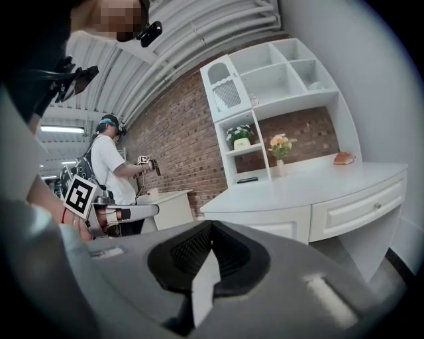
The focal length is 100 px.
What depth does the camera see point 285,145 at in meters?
0.553 m

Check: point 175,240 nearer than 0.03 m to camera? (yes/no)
No

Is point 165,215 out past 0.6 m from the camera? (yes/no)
Yes

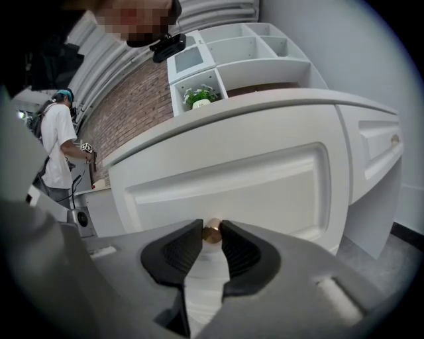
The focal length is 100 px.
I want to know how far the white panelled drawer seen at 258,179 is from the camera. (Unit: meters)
0.105 m

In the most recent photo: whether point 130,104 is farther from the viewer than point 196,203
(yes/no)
Yes

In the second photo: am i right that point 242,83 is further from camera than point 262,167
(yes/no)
Yes

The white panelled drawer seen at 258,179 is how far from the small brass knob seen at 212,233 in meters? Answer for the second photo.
0.078 m

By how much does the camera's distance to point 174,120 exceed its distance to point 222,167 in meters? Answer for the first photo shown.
0.262 m

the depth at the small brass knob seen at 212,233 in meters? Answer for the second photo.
0.097 m

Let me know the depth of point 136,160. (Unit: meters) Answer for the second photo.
0.121 m

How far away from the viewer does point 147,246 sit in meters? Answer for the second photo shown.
0.048 m

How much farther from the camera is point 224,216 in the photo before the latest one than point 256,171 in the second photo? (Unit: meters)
0.244 m

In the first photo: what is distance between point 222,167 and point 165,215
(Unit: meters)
0.738 m

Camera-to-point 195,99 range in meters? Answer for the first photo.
1.144 m

